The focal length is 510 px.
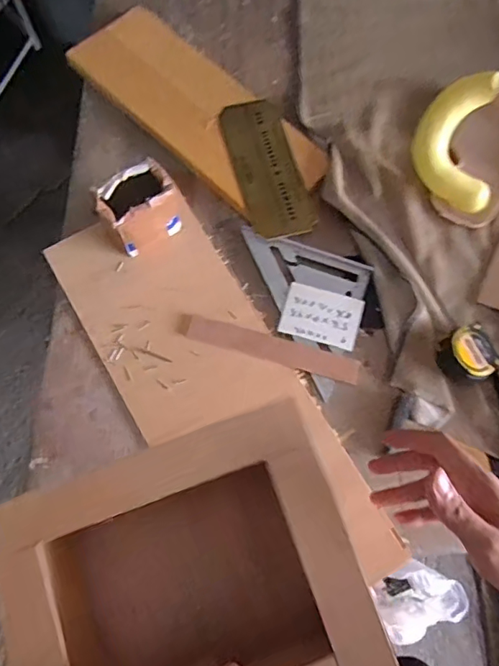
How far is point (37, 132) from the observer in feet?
5.960

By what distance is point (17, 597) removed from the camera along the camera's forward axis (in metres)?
0.361

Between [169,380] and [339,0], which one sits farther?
[339,0]

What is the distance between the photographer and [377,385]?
2.070ft

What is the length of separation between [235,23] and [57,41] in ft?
3.946

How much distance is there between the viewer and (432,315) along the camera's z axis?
647 millimetres

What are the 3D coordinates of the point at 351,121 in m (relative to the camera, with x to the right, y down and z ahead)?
(0.154, -0.318, 0.774)

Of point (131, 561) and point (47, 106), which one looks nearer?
point (131, 561)

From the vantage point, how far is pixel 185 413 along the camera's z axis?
61.1cm

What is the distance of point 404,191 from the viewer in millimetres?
718

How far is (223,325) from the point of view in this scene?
651 mm

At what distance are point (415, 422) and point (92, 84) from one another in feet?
2.157

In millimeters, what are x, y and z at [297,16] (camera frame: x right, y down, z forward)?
(78, -514, 833)

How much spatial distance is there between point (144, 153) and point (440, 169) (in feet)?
1.358

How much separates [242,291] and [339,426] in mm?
210

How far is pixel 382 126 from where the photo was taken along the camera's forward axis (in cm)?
76.4

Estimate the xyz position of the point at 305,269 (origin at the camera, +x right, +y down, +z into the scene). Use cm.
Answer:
(7.5, -8.4, 67.9)

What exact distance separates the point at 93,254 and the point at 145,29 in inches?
14.85

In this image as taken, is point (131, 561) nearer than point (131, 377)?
Yes

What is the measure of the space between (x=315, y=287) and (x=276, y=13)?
48.8 cm

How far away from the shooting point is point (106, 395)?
2.029 feet

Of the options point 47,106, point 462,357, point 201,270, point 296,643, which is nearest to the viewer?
point 296,643

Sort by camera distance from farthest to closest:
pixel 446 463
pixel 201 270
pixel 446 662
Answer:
pixel 446 662 → pixel 201 270 → pixel 446 463
